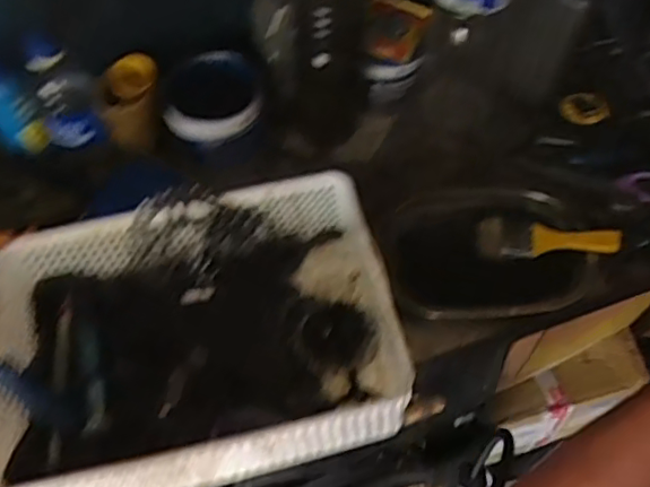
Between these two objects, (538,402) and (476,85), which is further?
(538,402)

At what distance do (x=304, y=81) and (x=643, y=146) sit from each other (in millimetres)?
381

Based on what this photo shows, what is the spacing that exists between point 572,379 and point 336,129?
0.574 meters

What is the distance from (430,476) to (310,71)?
523 mm

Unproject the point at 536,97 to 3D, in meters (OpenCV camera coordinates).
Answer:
(0.270, -0.186, 0.831)

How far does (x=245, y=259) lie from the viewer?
685 millimetres

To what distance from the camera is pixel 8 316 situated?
24.24 inches

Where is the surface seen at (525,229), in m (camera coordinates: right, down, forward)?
(0.210, -0.014, 0.691)

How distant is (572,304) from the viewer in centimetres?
64.7

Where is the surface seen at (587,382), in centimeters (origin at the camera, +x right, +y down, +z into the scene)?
(40.8, 21.6, 103.1)

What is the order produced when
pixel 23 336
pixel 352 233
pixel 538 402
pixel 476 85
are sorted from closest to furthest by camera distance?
pixel 23 336, pixel 352 233, pixel 476 85, pixel 538 402

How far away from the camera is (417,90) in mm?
808

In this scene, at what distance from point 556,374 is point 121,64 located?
29.63 inches

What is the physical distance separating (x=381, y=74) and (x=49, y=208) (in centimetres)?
38.6

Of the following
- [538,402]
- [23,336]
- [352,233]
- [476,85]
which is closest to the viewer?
[23,336]

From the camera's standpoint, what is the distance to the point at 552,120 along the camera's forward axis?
2.557ft

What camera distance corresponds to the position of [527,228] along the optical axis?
0.690m

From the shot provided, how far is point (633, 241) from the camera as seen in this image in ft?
2.129

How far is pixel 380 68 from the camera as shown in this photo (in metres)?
0.760

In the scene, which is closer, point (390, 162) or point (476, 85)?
point (390, 162)

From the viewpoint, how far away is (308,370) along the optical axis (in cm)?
61.7

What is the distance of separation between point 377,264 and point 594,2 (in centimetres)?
40.0
